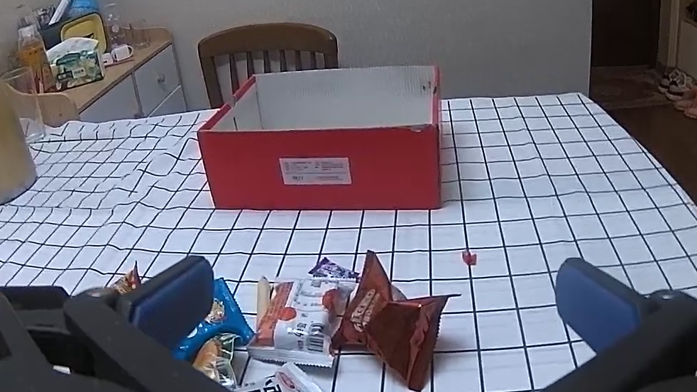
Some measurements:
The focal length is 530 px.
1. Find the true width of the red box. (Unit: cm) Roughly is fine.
roughly 27 cm
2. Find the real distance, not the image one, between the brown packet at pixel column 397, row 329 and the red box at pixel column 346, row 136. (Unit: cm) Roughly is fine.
roughly 24 cm
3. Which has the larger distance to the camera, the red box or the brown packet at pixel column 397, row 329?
the red box
